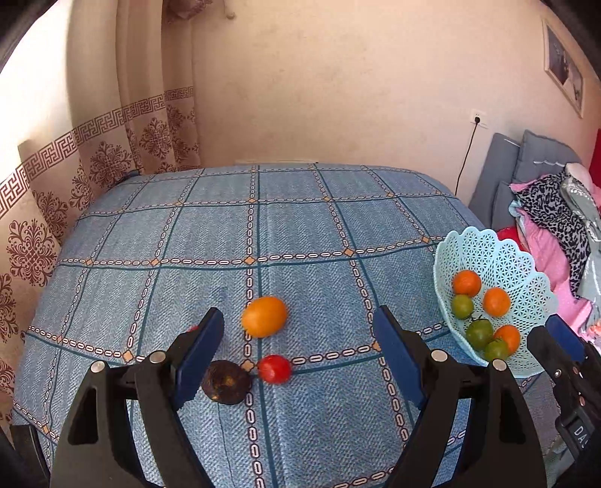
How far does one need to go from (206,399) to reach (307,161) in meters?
1.103

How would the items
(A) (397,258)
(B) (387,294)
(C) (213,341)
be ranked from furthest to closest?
(A) (397,258) > (B) (387,294) > (C) (213,341)

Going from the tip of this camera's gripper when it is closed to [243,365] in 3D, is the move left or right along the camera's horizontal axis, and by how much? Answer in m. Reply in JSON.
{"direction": "left", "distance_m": 0.049}

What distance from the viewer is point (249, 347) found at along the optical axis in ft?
0.658

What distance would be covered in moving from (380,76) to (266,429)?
1218 mm

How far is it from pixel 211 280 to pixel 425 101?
1.244 metres

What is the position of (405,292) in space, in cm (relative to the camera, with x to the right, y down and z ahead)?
(12.9, 5.3, 25.2)

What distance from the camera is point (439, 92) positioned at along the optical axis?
2.693 feet

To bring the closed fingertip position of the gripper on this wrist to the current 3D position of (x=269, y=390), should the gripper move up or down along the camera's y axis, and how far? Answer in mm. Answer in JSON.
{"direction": "down", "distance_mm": 88}

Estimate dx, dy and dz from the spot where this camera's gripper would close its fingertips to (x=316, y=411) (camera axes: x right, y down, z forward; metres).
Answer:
(0.016, 0.104, 0.029)

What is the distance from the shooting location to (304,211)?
35.5 centimetres

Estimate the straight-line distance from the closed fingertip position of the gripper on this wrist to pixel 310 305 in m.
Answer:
0.112

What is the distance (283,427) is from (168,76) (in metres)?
1.135

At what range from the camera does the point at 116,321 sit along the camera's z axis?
0.192 metres

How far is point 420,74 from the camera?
77.3 centimetres

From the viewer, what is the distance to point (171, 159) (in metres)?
0.654

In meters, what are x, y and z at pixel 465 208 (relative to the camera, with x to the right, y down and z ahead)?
(0.364, -0.087, 0.400)

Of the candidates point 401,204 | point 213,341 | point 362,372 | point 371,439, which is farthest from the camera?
point 401,204

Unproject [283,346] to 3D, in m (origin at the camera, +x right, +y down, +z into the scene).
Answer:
(-0.014, 0.093, 0.204)

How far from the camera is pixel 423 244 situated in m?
0.305

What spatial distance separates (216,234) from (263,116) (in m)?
0.855

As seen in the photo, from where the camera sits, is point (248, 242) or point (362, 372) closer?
point (362, 372)

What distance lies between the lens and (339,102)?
898 mm

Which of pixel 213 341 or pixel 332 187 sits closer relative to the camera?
pixel 213 341

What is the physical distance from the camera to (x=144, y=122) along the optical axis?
52.3cm

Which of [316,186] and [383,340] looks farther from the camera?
[316,186]

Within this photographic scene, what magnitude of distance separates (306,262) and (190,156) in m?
0.965
